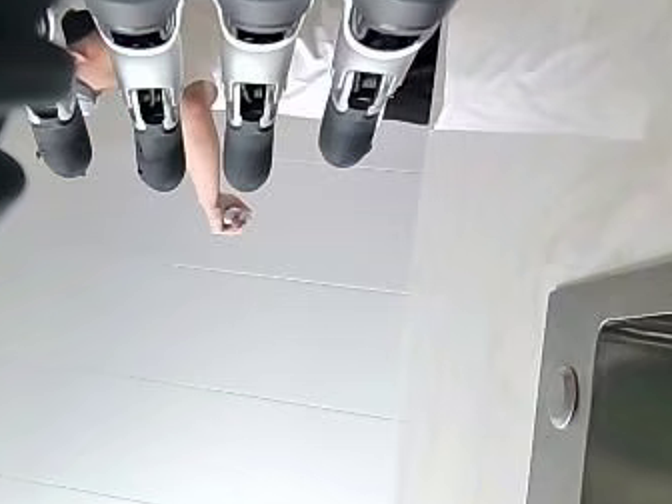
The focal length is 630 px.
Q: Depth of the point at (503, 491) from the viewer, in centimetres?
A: 53.1 centimetres
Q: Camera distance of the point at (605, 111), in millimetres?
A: 450 millimetres
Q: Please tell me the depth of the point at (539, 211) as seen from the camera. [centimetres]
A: 54.4 centimetres
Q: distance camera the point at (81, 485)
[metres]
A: 1.549 metres
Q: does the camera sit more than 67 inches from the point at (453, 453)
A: no
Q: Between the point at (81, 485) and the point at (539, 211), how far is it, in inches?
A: 57.0 inches
